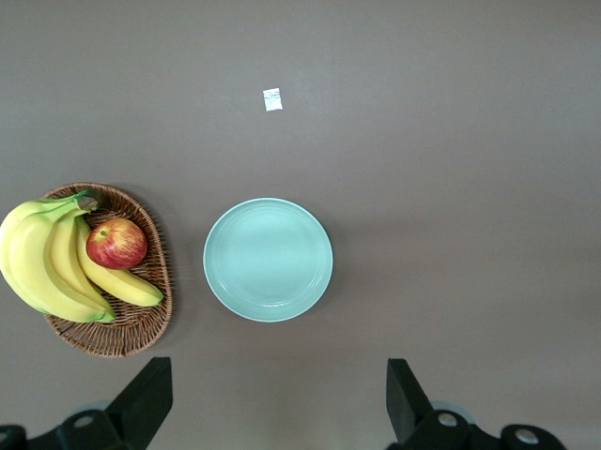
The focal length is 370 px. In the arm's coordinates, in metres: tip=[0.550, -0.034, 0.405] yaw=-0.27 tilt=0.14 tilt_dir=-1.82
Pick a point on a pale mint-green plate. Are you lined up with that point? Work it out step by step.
Pale mint-green plate: at (269, 259)
Going straight down, the gripper lands at: (295, 210)
Error right in the picture ≈ -0.043 m
Error up in the picture ≈ -0.079 m
Picture right, in the arm's axes = (cos(yaw), sin(yaw)) = (cos(-0.27), sin(-0.27)) = (0.964, -0.267)
Picture up, in the arm's axes = (-sin(yaw), cos(yaw)) = (0.267, 0.964)
Move = error right × picture right + error up × picture up = -0.043 × (0.964, -0.267) + (-0.079) × (0.267, 0.964) = (-0.063, -0.065) m
Goal = tip + move = (0.550, -0.034) + (-0.063, -0.065) = (0.487, -0.099) m
Distance to move = √((-0.063)² + (-0.065)²) = 0.091 m
Lined up (within 0.02 m)? 0.091 ≥ 0.02, so no
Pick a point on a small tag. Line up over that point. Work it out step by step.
Small tag: at (272, 98)
Going straight down, the gripper lands at: (295, 210)
Error right in the picture ≈ -0.031 m
Error up in the picture ≈ 0.163 m
Picture right, in the arm's axes = (cos(yaw), sin(yaw)) = (cos(-0.27), sin(-0.27)) = (0.964, -0.267)
Picture up, in the arm's axes = (-sin(yaw), cos(yaw)) = (0.267, 0.964)
Move = error right × picture right + error up × picture up = -0.031 × (0.964, -0.267) + 0.163 × (0.267, 0.964) = (0.014, 0.165) m
Goal = tip + move = (0.550, -0.034) + (0.014, 0.165) = (0.564, 0.131) m
Distance to move = √(0.014² + 0.165²) = 0.166 m
Lined up before moving (within 0.02 m)? 0.166 ≥ 0.02, so no
